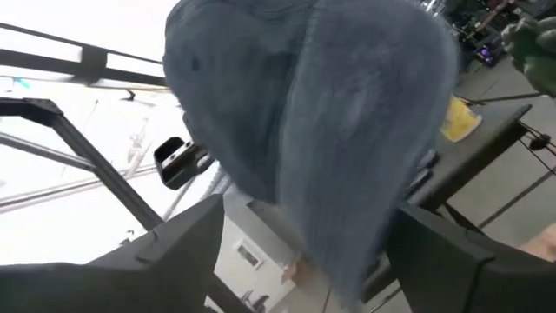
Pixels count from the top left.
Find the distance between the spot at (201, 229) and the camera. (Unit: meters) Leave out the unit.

0.080

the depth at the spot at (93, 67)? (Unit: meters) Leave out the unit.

1.317

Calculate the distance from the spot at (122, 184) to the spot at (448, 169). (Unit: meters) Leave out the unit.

0.858

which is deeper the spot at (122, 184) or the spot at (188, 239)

spot at (122, 184)

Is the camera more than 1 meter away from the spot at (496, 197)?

yes

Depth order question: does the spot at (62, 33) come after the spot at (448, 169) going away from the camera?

yes

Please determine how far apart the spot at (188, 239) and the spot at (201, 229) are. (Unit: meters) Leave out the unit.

0.009

